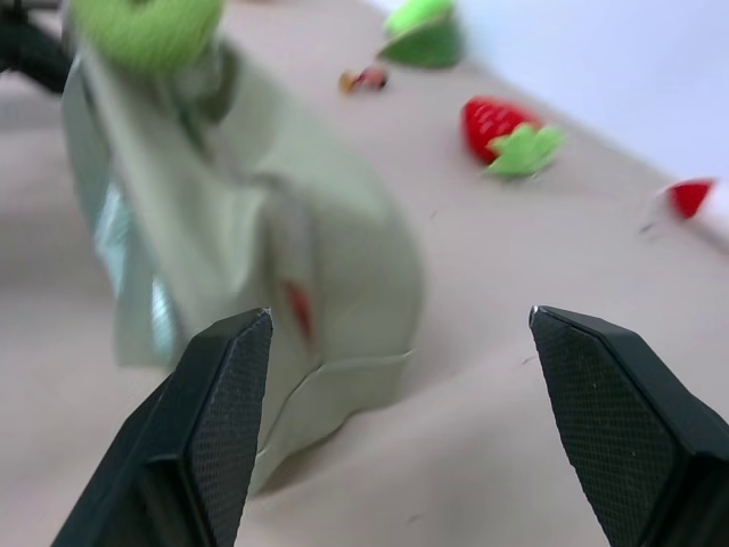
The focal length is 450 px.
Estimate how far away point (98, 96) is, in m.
0.15
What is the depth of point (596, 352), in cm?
7.6
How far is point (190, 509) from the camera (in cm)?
6.1
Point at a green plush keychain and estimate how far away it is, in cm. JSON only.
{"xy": [153, 37], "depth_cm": 15.2}
